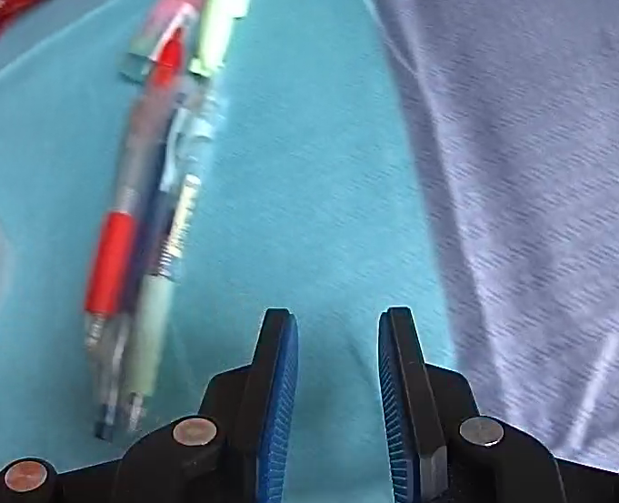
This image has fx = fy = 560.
Which sits closer to the camera, the spot at 185,498 or the spot at 366,490, in this frame? Answer in a sentence.

I'd say the spot at 185,498.

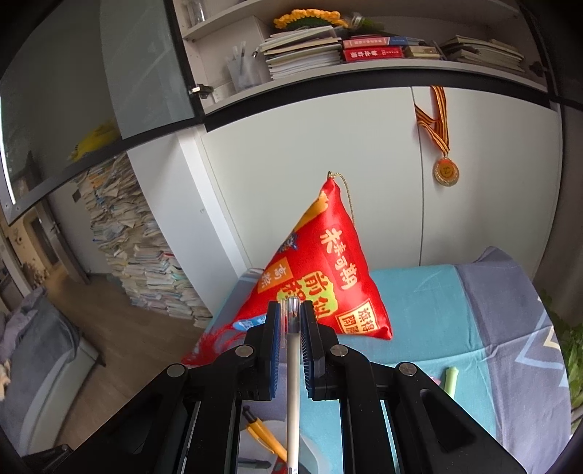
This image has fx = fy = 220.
Which sits closer to the camera, the spot at 241,150 or the spot at 415,130, in this frame? Answer in a sentence.

I'd say the spot at 415,130.

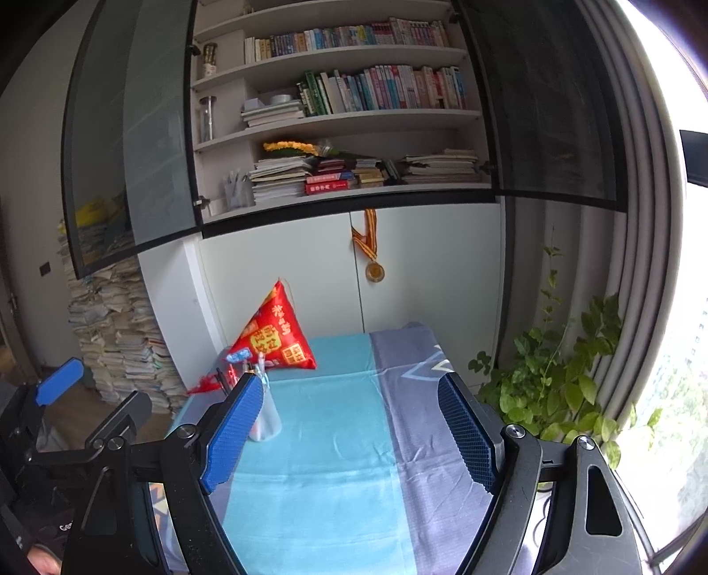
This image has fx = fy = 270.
Which sits closer to the camera, the spot at 145,235 or the spot at 413,379, in this frame? Answer in a sentence.

I'd say the spot at 413,379.

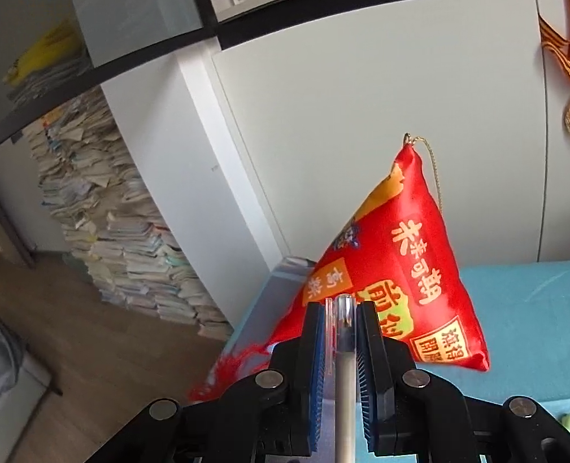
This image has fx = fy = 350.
Which sits closer to the camera, the spot at 191,130 or the spot at 485,389, in this frame? Answer in a sentence.

I'd say the spot at 485,389.

